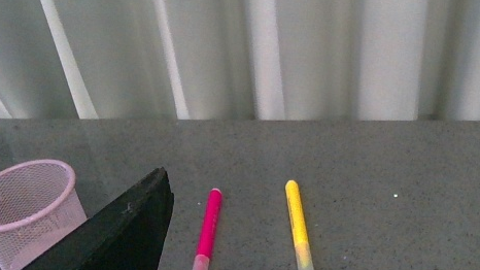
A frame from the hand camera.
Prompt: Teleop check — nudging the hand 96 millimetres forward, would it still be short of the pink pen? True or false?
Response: True

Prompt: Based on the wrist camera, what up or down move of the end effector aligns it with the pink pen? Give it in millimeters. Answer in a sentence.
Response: Jog 283 millimetres down.

